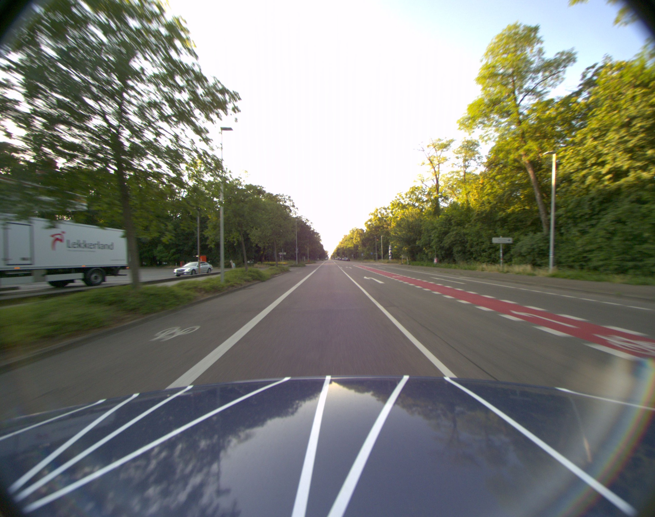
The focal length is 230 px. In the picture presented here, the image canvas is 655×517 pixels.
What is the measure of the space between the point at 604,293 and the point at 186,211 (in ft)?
57.4

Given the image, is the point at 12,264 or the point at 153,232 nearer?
the point at 153,232

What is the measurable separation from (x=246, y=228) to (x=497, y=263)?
24331mm

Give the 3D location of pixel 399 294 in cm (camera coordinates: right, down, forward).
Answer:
(302, 143, 986)

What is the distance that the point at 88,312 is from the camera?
574 centimetres

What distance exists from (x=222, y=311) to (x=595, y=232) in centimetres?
2109

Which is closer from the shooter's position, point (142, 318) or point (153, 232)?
point (142, 318)

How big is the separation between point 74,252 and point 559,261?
3095 centimetres

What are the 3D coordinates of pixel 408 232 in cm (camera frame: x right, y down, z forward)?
(1538, -556, 4444)

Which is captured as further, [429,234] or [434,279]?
[429,234]

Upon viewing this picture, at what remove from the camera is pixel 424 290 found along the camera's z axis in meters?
11.1

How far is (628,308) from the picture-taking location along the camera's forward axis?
755cm

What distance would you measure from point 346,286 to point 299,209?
162 feet

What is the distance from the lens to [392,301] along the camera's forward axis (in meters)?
8.30

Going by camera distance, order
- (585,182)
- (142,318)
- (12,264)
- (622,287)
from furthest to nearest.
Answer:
(585,182)
(622,287)
(12,264)
(142,318)

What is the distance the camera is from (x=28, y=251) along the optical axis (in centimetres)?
1098

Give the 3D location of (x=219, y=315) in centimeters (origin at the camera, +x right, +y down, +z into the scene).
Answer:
(-341, 169, 716)

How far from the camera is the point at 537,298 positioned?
9.26 metres

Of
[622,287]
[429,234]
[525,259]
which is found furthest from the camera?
[429,234]

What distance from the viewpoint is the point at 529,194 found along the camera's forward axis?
23.9 meters

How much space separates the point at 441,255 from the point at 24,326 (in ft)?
122

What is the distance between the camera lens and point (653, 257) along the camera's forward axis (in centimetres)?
1102

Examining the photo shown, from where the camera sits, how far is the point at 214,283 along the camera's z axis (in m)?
11.3
